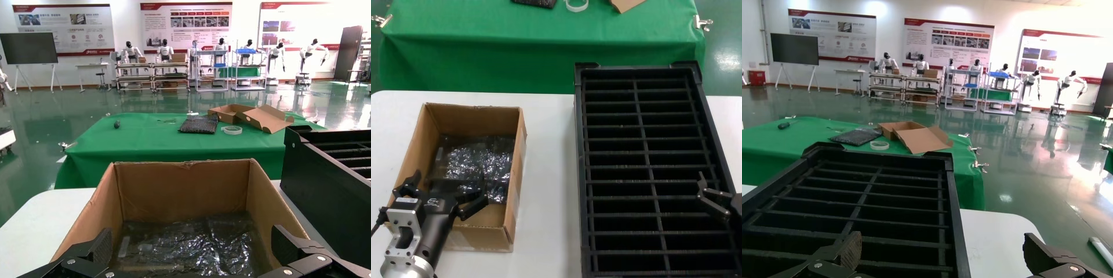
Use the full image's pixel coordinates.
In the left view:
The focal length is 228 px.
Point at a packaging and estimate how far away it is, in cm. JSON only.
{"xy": [197, 246], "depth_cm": 35.5}
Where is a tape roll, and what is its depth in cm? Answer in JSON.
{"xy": [231, 130], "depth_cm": 109.9}
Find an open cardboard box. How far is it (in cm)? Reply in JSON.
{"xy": [255, 116], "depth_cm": 115.7}
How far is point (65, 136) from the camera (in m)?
3.411
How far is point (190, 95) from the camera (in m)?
6.276
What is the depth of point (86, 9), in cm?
683.4
